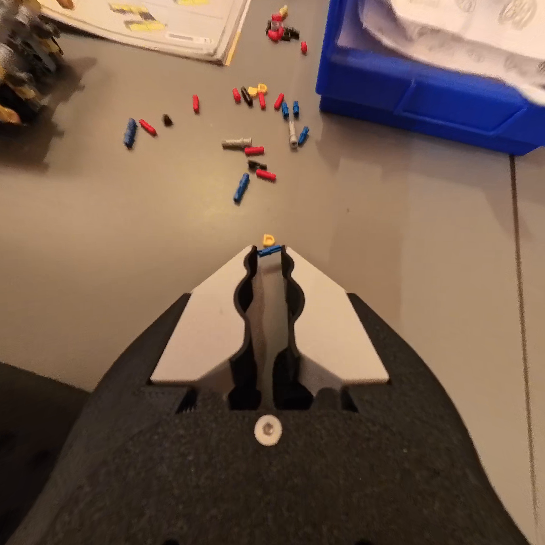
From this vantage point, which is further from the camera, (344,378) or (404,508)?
(344,378)

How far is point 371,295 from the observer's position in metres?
0.16

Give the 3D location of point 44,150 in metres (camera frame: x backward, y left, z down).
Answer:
(-0.174, 0.173, -0.093)

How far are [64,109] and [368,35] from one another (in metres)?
0.24

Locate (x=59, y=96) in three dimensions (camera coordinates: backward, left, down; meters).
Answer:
(-0.188, 0.175, -0.145)

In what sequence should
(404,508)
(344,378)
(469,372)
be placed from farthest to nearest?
(469,372), (344,378), (404,508)

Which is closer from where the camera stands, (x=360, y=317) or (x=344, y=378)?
(x=344, y=378)

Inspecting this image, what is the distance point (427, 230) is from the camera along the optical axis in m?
0.18

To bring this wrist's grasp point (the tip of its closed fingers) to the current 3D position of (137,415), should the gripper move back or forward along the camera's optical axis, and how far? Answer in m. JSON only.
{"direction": "back", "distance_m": 0.097}

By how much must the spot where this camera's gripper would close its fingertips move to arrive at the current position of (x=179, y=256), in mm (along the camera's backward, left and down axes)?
(-8, 64, 4)

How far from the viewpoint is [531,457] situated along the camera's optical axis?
0.14m

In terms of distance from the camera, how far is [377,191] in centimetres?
18.6

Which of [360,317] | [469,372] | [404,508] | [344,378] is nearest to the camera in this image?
[404,508]

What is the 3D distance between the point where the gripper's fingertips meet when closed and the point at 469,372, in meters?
0.16

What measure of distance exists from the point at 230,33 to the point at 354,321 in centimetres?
29.1

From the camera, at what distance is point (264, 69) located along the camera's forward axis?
21.3 centimetres

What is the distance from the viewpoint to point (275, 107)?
19.9cm

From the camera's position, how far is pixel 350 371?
65 mm

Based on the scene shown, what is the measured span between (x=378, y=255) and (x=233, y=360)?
0.14m

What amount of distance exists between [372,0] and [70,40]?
25.4cm

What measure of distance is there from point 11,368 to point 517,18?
0.38 meters

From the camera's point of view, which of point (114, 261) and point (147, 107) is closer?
point (114, 261)

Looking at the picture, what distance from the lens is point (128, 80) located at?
19.8 centimetres

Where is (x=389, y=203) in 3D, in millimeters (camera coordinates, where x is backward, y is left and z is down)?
(-184, -94, -55)

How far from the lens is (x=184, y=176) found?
0.18 meters

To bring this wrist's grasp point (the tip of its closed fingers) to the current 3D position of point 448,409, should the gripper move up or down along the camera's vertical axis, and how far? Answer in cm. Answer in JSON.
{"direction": "down", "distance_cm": 4.9}

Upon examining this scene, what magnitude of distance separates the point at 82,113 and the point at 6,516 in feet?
0.83
